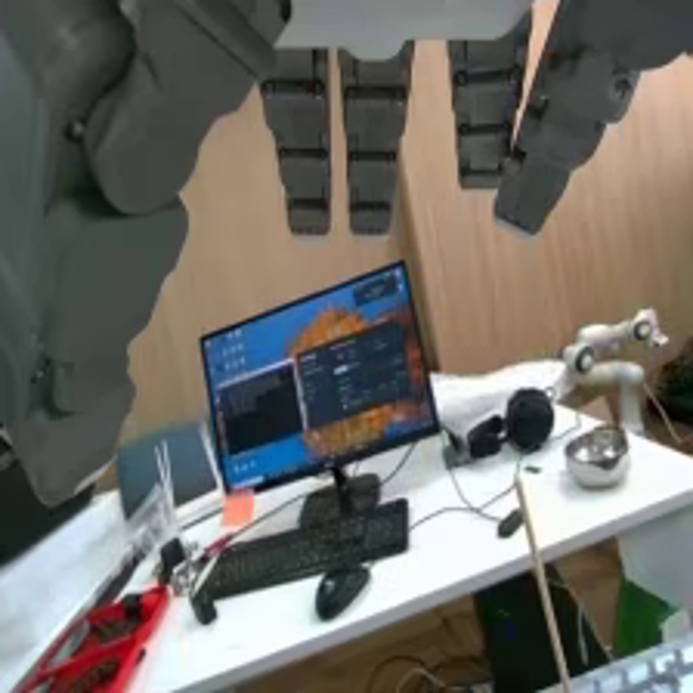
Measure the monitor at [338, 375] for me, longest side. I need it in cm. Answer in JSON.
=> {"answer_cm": 53.4}
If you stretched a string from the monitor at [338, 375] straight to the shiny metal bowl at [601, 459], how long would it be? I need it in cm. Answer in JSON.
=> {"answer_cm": 56.1}
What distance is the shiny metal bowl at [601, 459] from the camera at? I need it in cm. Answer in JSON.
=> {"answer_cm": 74.3}
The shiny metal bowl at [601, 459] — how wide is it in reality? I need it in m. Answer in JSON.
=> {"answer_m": 0.104}
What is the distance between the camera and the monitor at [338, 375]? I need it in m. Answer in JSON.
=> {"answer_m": 1.030}
